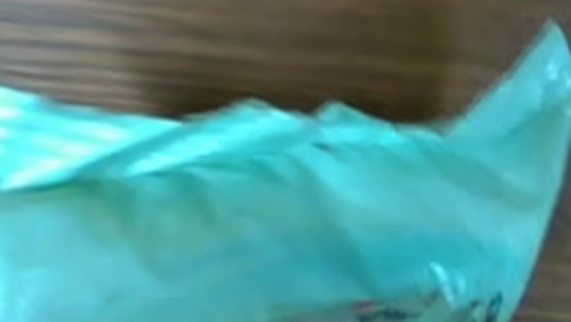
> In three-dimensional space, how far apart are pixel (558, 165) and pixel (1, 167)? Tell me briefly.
Pixel (558, 165) and pixel (1, 167) are 6.6 cm apart.
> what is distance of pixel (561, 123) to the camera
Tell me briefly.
Pixel (561, 123) is at a depth of 9.2 cm.
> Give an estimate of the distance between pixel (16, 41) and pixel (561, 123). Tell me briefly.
The actual distance between pixel (16, 41) and pixel (561, 123) is close to 7.9 cm.
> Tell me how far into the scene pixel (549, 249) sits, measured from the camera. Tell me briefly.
The z-distance from the camera to pixel (549, 249) is 12.0 cm.
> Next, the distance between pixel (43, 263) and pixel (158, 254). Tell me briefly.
The Euclidean distance from pixel (43, 263) to pixel (158, 254) measures 1.1 cm.
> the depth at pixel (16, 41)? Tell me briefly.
The distance between the lens and pixel (16, 41) is 10.9 cm.
